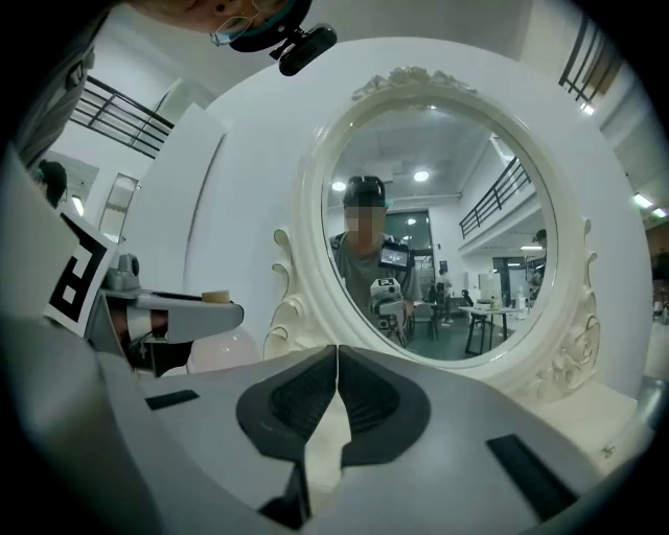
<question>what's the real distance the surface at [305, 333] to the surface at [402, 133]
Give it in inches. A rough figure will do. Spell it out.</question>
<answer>Eighteen inches</answer>
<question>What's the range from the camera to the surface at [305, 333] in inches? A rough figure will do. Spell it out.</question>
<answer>Ten inches</answer>
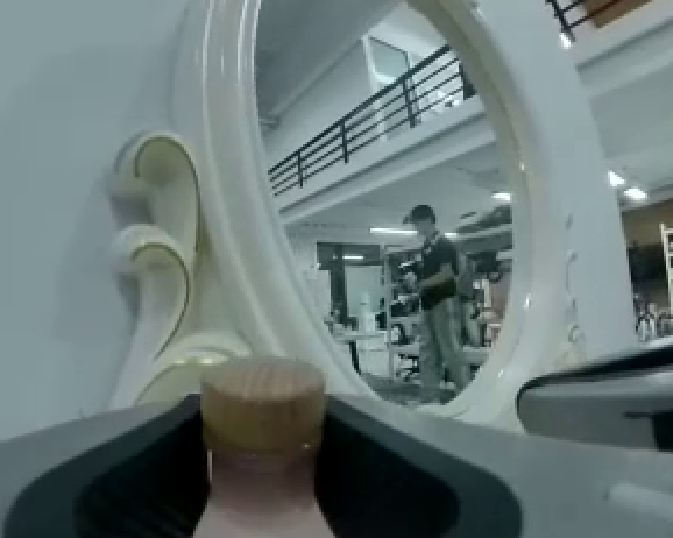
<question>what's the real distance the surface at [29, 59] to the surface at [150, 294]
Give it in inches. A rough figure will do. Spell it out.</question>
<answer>Eight inches</answer>
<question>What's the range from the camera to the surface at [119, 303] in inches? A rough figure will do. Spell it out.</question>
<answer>Eight inches</answer>
